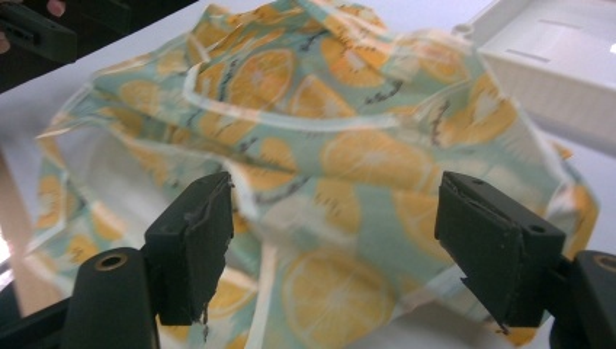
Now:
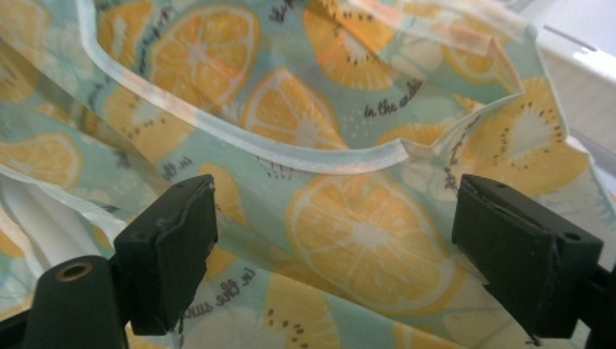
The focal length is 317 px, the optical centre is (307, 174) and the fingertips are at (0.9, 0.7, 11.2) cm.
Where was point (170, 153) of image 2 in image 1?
[243, 137]
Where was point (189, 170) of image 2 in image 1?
[256, 144]
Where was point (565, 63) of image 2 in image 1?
[514, 66]
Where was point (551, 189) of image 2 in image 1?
[501, 134]
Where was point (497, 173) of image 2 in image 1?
[465, 133]
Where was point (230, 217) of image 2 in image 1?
[285, 166]
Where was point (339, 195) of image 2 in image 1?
[355, 141]
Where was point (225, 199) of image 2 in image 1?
[280, 156]
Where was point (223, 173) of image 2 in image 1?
[277, 141]
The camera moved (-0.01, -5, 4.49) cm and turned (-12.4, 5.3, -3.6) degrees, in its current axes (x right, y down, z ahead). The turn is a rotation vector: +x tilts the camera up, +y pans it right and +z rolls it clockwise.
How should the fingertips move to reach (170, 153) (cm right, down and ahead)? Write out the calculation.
In image 1: (243, 137)
Lens distortion: small
With the camera's turn undone = (243, 137) rotated by (12.4, -5.3, 3.6) degrees = (212, 57)
Disparity in y = 57 - 153 = -96 px
Pixels from centre = 57 - 174 = -117 px
Depth = (focal length * move down - pixels from centre * move ahead) / disparity = (317 * (-5) - (-117) * 4.49) / (-96) = (-1585 - (-525.33)) / (-96) = -1059.67 / (-96) = 11.0 cm
Right of the camera = (x - centre x) * depth / focal length = (170 - 307) * 11.0 / 317 = -4.8 cm
Down from the camera = (y - centre y) * depth / focal length = (153 - 174) * 11.0 / 317 = -0.7 cm
Offset = (right, down, depth) - fingertips = (-4.8, -0.7, 11.0) - (0.9, 0.7, 11.2) = (-5.7, -1.4, -0.2) cm
Between the fingers? no
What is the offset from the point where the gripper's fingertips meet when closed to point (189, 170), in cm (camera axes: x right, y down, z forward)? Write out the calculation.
In image 1: (256, 144)
Lens distortion: small
With the camera's turn undone = (256, 144) rotated by (12.4, -5.3, 3.6) degrees = (226, 66)
Disparity in y = 66 - 170 = -104 px
Pixels from centre = 66 - 174 = -108 px
Depth = (focal length * move down - pixels from centre * move ahead) / disparity = (317 * (-5) - (-108) * 4.49) / (-104) = (-1585 - (-484.92)) / (-104) = -1100.08 / (-104) = 10.6 cm
Right of the camera = (x - centre x) * depth / focal length = (189 - 307) * 10.6 / 317 = -3.9 cm
Down from the camera = (y - centre y) * depth / focal length = (170 - 174) * 10.6 / 317 = -0.1 cm
Offset = (right, down, depth) - fingertips = (-3.9, -0.1, 10.6) - (0.9, 0.7, 11.2) = (-4.8, -0.8, -0.6) cm
Between the fingers? maybe
